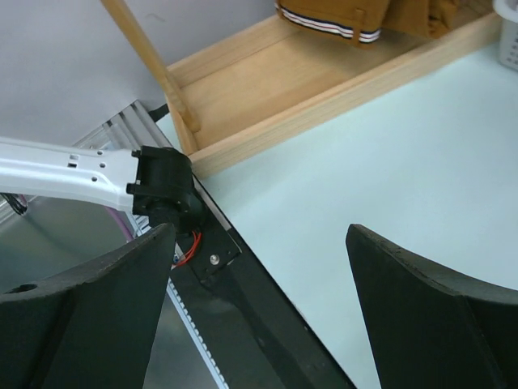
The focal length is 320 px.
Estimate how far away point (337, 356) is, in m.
0.372
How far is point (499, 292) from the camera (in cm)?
7.3
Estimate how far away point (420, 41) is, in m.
0.539
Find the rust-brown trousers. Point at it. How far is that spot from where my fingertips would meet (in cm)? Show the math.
Where the fingertips would meet: pixel (260, 232), depth ≈ 14.9 cm
Rust-brown trousers: pixel (354, 22), depth ≈ 42.9 cm
Forward = object depth - fingertip depth = 42.9 - 14.9 = 28.0 cm
Right of the fingertips ≈ 12.8 cm
Down from the fingertips ≈ -25.5 cm
Total distance = √(forward² + right² + down²) = √(28.0² + 12.8² + (-25.5)²) = 40.0 cm
